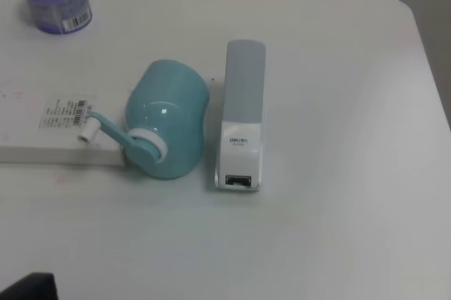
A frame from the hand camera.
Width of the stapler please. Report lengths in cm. Maybe 3.5cm.
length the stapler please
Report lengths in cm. Maybe 14.3cm.
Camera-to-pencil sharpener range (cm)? Looks like 38.7cm.
